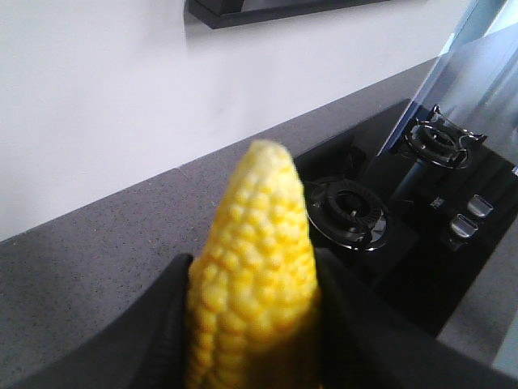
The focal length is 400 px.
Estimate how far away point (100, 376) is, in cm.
6.3
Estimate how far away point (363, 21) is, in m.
0.94
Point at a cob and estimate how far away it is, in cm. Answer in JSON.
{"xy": [255, 275], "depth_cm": 9.2}
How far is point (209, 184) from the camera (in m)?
0.75
